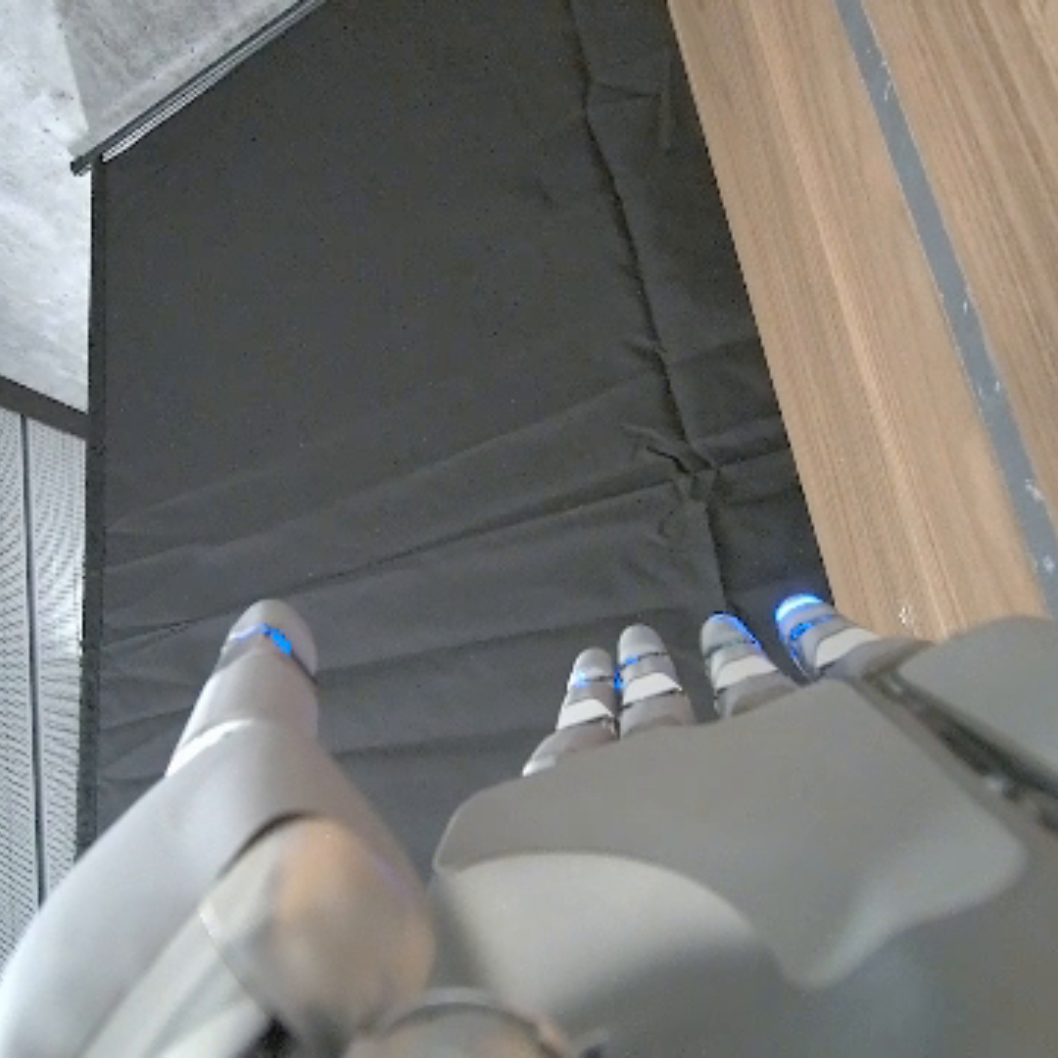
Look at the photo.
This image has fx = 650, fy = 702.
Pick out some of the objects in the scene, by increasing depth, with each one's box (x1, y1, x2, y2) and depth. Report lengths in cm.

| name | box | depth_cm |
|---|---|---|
| wooden panel | [673, 0, 1040, 635] | 30.3 |
| black fabric curtain | [85, 0, 826, 870] | 74.6 |

